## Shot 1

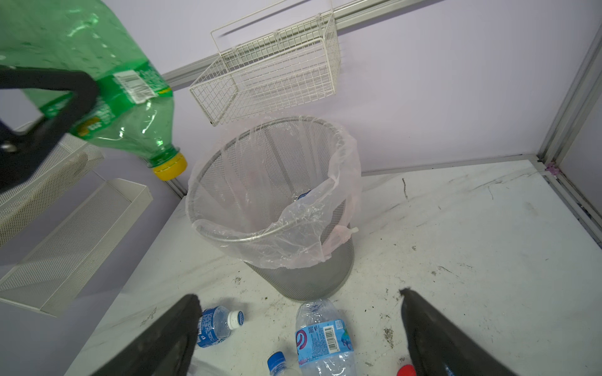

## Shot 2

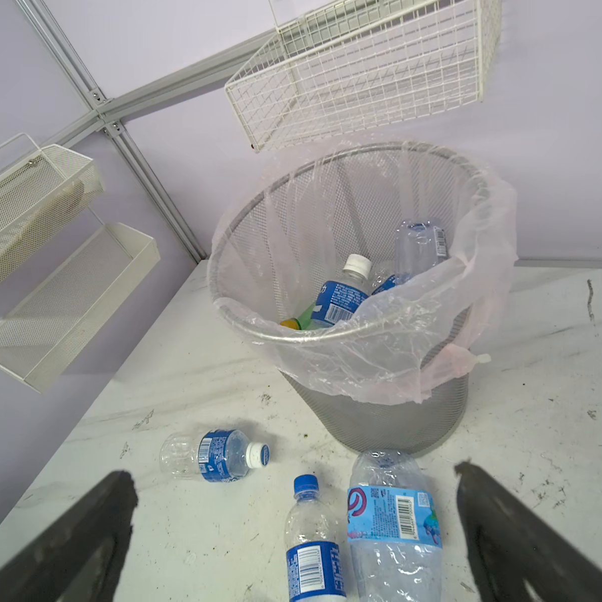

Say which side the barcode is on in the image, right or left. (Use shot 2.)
right

